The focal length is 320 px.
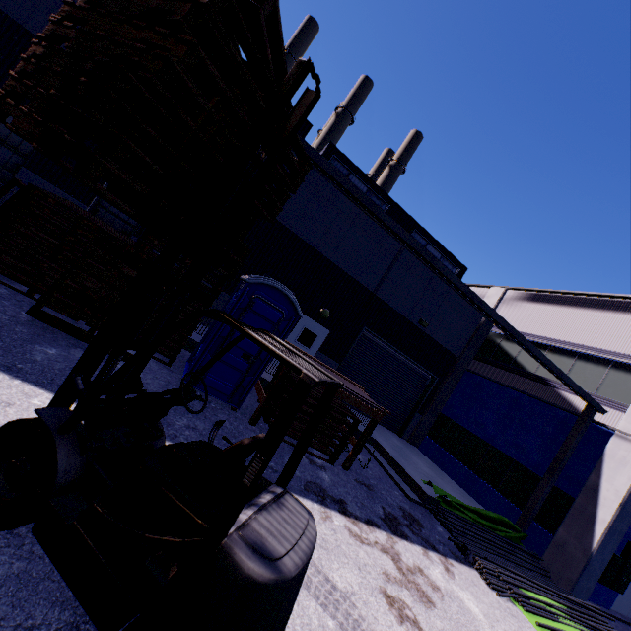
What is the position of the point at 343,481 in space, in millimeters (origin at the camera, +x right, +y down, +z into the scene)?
(638, 3770, 7160)

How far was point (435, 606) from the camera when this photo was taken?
4.77 m

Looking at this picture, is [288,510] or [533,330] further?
[533,330]

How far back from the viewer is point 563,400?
1210cm

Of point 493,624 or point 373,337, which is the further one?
point 373,337

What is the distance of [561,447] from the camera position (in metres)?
10.7

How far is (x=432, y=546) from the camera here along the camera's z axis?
6766mm

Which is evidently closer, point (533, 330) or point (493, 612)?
point (493, 612)

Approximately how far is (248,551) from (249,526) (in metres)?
0.17

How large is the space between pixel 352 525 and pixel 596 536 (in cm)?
894

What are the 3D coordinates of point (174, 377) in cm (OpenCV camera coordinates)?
(-309, 134, 688)

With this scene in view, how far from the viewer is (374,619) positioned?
376 centimetres

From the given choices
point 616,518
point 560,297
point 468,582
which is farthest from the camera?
point 560,297

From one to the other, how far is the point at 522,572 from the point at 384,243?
11.6 m

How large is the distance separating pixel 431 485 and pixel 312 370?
951 cm

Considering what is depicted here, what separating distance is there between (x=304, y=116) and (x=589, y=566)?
45.0 ft

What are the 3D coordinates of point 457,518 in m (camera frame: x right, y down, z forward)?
(4.09, 5.81, 9.05)

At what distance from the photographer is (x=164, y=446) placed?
2.56m

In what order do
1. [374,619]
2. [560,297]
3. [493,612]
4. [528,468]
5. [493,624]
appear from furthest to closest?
[560,297] → [528,468] → [493,612] → [493,624] → [374,619]

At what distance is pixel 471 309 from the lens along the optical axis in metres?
16.0

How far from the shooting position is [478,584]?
642 cm

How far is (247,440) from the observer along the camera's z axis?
232 cm

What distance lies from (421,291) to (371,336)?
3211 millimetres
